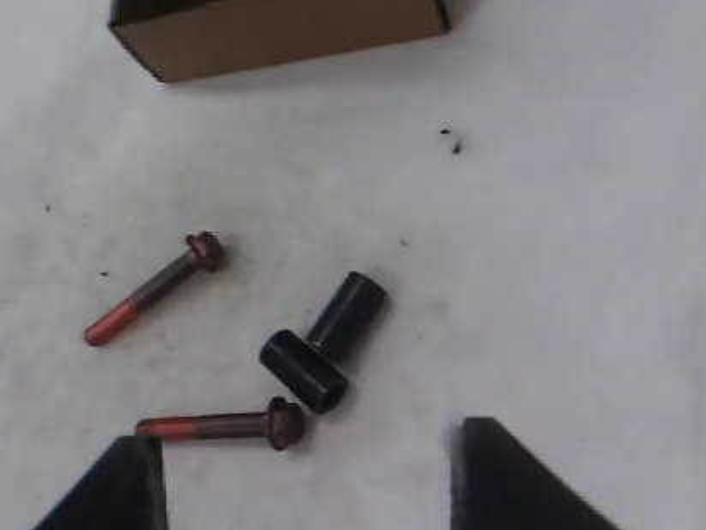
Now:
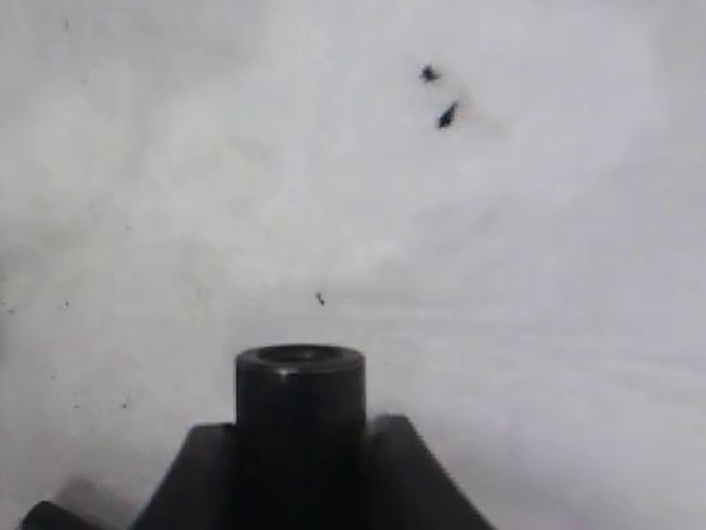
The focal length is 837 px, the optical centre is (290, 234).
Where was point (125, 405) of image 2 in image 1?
[306, 301]
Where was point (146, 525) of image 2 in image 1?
on the gripper
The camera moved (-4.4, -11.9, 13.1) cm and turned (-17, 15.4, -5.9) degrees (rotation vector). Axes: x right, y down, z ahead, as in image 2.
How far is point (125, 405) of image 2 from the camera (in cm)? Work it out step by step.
Match in image 1: (306, 301)
Lens distortion: small
Corrected for the turn = (306, 301) rotated by (17, -15.4, 5.9) degrees = (79, 36)
Disparity in y = 36 - 405 = -369 px
Pixels from centre = 36 - 234 = -198 px
Depth = (focal length × move down - pixels from centre × move ahead) / disparity = (837 × (-11.9) - (-198) × 13.1) / (-369) = (-9960.3 - (-2593.8)) / (-369) = -7366.5 / (-369) = 20.0 cm
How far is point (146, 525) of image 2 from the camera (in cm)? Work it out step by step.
Match in image 1: it moves with the camera, so can't triangulate
Depth ≈ 9.1 cm
